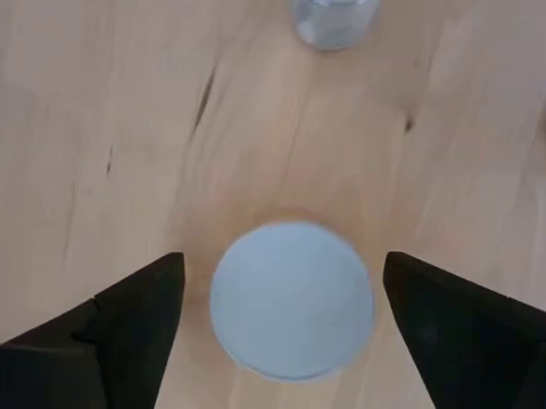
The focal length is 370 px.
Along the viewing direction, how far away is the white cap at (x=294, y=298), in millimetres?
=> 98
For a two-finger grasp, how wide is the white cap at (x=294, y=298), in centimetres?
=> 4.4
